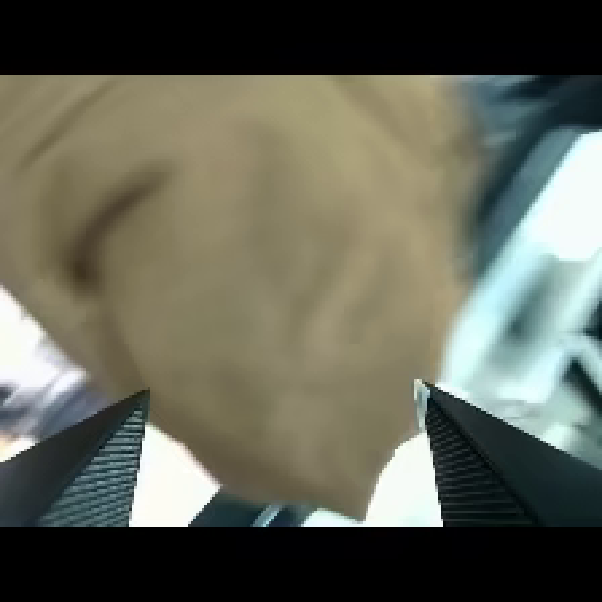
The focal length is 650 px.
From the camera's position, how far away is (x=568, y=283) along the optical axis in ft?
2.201

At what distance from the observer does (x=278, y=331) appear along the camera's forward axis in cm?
51.3

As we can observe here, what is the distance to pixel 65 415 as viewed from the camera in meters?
0.435

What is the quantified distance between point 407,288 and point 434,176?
109 mm

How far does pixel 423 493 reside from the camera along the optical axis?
0.584m

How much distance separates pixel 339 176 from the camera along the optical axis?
21.36 inches

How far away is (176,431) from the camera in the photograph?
0.472m

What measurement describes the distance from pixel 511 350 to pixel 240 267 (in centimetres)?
29.9

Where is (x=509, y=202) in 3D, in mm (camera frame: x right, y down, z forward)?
(227, -108, 640)

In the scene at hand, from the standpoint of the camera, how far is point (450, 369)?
0.595m

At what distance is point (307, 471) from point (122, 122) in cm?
30.5

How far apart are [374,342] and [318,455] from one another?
0.354 ft

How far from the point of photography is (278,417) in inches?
20.22

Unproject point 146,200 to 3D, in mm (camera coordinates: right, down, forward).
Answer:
(-96, -79, 460)

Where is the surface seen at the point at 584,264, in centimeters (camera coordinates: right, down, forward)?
(32.2, -4.9, 68.4)

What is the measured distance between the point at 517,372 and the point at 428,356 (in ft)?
0.360

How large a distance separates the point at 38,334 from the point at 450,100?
0.420 metres

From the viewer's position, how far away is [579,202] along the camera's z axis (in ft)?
2.230
